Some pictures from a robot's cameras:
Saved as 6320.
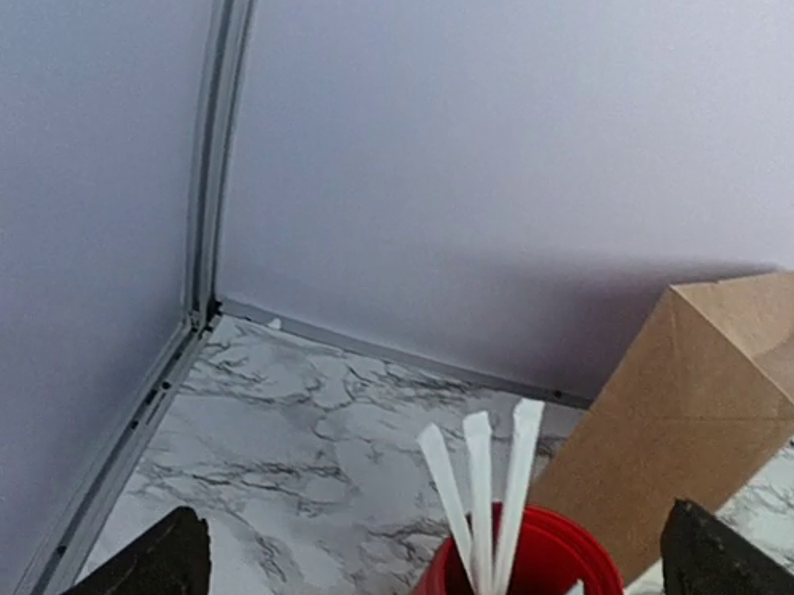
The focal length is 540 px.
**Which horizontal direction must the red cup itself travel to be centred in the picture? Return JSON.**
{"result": "left"}

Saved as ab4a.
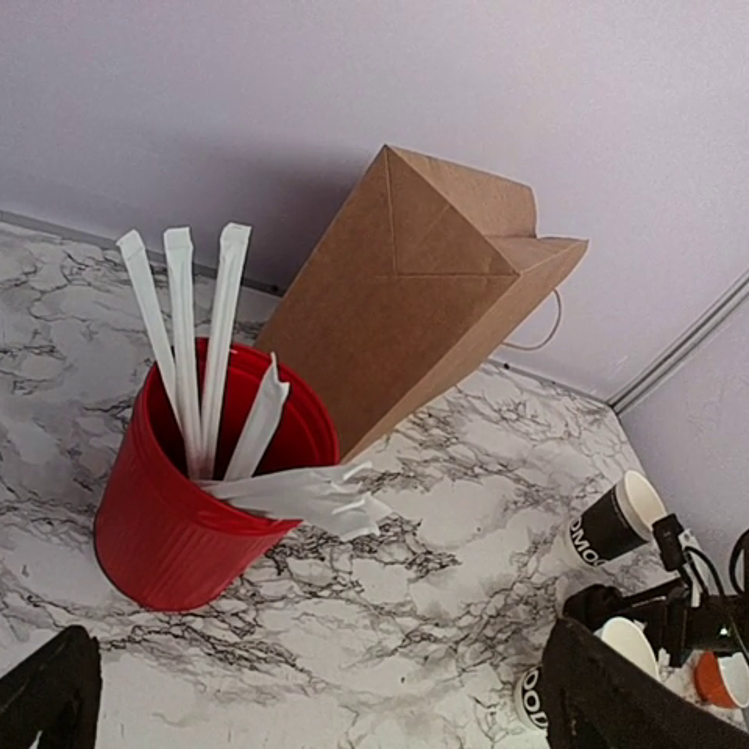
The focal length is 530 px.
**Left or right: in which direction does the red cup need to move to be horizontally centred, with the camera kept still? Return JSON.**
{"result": "right"}

